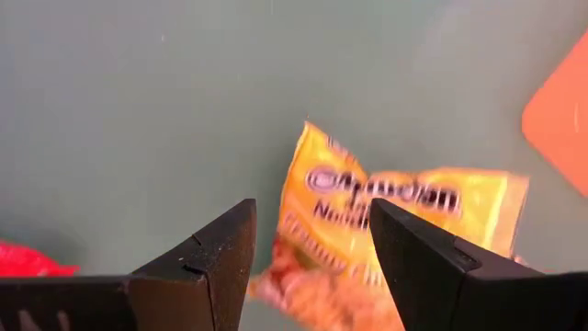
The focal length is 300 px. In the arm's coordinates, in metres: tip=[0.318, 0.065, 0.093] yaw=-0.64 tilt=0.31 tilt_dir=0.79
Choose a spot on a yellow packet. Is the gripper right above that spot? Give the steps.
Yellow packet: at (336, 206)
Spot straight below the gripper: (306, 191)
Error right in the image ≈ 0.017 m
Error up in the image ≈ -0.009 m
Image right, in the arm's axes = (cos(yaw), sin(yaw)) = (cos(-0.64), sin(-0.64)) = (0.802, -0.597)
Image up, in the arm's axes = (-sin(yaw), cos(yaw)) = (0.597, 0.802)
Move = error right × image right + error up × image up = 0.017 × (0.802, -0.597) + (-0.009) × (0.597, 0.802) = (0.008, -0.017) m
Goal = tip + move = (0.318, 0.065) + (0.008, -0.017) = (0.326, 0.048) m
Length of the move = √(0.008² + (-0.017)²) = 0.019 m
Lined up (within 0.02 m)? 0.019 < 0.02, so yes
